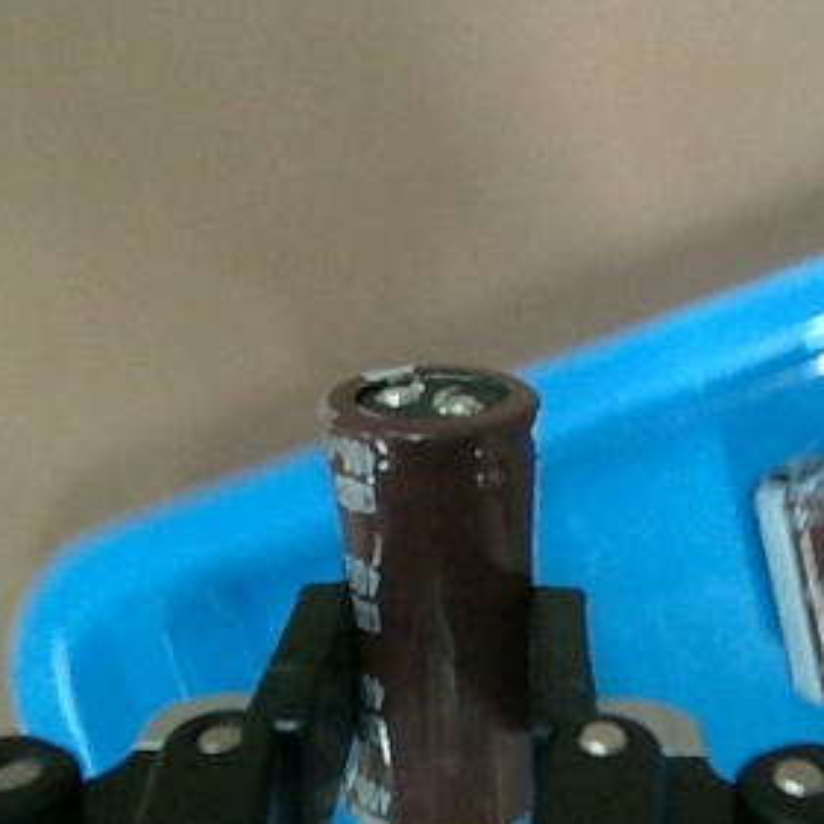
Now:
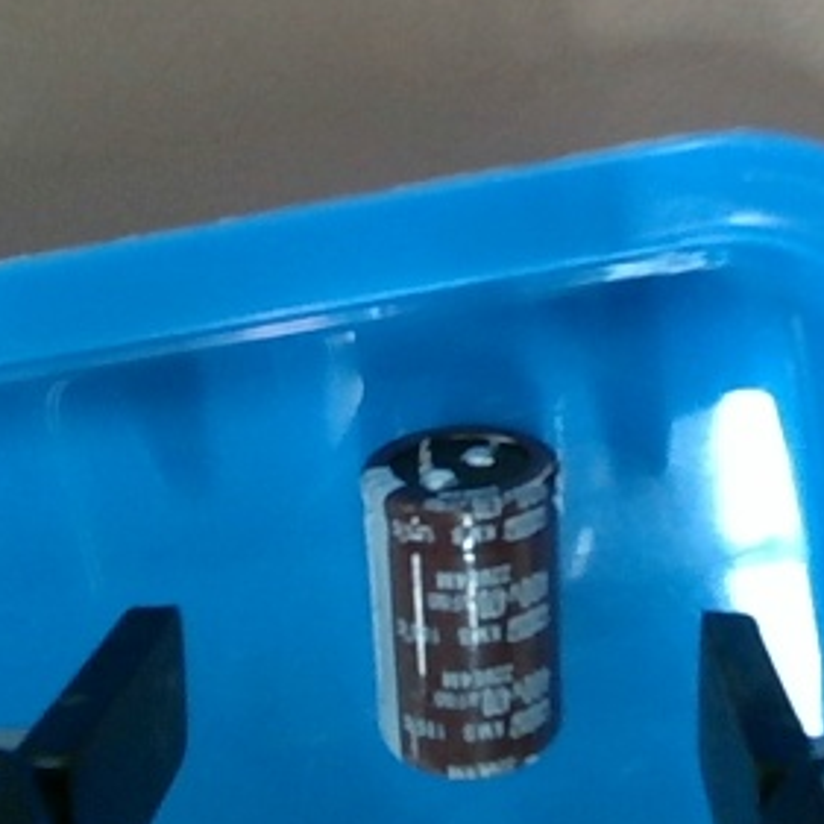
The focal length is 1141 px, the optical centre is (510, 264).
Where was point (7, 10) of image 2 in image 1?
[446, 226]
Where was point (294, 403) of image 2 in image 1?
[680, 463]
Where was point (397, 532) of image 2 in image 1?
[791, 522]
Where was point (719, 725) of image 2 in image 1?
on the gripper
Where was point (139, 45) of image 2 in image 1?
[537, 233]
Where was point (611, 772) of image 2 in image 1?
out of view
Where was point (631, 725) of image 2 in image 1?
out of view
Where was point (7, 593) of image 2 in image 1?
hidden
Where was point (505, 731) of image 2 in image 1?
out of view
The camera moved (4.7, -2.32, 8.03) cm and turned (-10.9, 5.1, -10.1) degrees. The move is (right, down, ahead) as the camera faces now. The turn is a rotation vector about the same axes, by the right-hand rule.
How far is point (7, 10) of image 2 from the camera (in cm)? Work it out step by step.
Match in image 1: (446, 226)
Lens distortion: small
Corrected for the turn = (446, 226) rotated by (10.9, -5.1, 10.1) degrees = (368, -16)
Parallax in x = 368 - 7 = 361 px
Pixels from centre = 368 - 510 = -142 px
Depth = (focal length × move right - pixels from centre × move ahead) / parallax = (1141 × 4.7 - (-142) × 8.03) / 361 = (5362.7 - (-1140.26)) / 361 = 6502.96 / 361 = 18.0 cm
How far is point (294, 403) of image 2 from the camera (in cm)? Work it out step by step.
Match in image 1: (680, 463)
Lens distortion: small
Corrected for the turn = (680, 463) rotated by (10.9, -5.1, 10.1) degrees = (558, 261)
Parallax in x = 558 - 294 = 264 px
Pixels from centre = 558 - 510 = 48 px
Depth = (focal length × move right - pixels from centre × move ahead) / parallax = (1141 × 4.7 - 48 × 8.03) / 264 = (5362.7 - 385.44) / 264 = 4977.26 / 264 = 18.9 cm
